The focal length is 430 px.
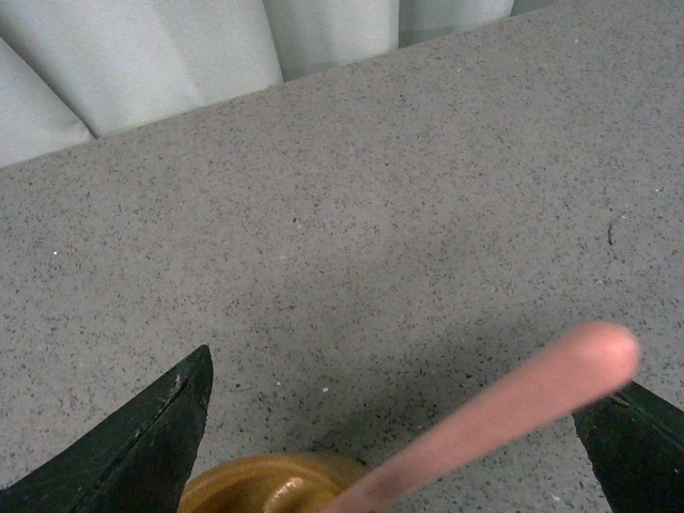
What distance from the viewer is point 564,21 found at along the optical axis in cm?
36.3

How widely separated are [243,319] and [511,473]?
0.592 feet

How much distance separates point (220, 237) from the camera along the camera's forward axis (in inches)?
11.89

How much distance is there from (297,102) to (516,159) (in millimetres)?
178

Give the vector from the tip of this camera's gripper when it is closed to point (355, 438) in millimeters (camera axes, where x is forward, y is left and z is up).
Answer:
(141, 0, -78)

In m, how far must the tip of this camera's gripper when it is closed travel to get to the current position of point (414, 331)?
0.17

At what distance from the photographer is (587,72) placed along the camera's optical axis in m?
0.34

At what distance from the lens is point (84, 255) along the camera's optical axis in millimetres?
305

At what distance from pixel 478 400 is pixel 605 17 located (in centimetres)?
42.6

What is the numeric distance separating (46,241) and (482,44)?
383 millimetres

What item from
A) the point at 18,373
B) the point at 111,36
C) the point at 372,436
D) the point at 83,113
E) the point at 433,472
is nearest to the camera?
the point at 433,472

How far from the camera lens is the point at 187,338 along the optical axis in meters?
0.27

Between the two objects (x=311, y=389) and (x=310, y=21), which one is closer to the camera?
(x=311, y=389)

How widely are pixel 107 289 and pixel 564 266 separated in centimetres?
30.8

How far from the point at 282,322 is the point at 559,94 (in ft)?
0.90

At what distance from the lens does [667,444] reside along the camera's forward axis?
0.07 m

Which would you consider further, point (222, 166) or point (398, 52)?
point (398, 52)

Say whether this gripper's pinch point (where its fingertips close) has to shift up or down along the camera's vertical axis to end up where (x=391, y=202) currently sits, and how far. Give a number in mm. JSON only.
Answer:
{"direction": "up", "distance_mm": 65}

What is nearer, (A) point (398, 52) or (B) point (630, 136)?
(B) point (630, 136)

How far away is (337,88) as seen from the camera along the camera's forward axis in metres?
0.35

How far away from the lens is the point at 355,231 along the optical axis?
296mm

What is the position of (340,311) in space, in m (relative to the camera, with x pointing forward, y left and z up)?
(0.273, 0.001, -0.032)

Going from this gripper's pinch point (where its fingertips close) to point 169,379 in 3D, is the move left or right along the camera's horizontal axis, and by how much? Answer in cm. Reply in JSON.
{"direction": "left", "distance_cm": 4.2}

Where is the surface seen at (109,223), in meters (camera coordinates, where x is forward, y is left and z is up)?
(0.315, 0.173, 0.028)

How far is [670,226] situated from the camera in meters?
0.28

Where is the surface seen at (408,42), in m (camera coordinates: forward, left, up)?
(0.420, -0.066, 0.218)

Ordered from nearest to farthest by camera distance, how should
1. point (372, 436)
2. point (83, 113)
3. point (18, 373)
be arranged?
point (372, 436) → point (18, 373) → point (83, 113)
